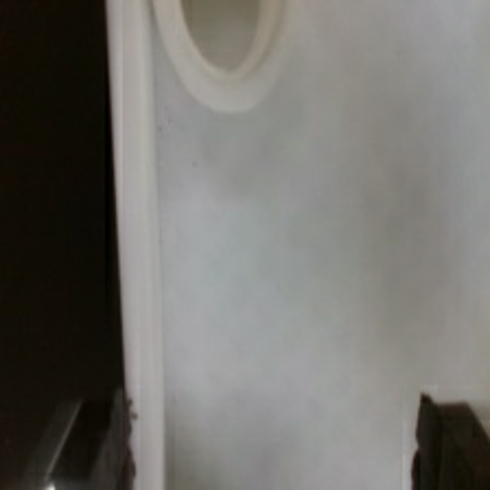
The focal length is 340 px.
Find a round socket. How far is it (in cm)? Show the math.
Location: (230, 49)
Opposite edges: (169, 55), (281, 55)
Apparent size = 281 - 169 = 112 px
True size: about 3.5 cm
Depth = focal length * true size / apparent size = 340 * 3.5 / 112 = 10.6 cm
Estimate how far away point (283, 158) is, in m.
0.115
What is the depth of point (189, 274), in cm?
11.5
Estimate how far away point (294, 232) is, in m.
0.119
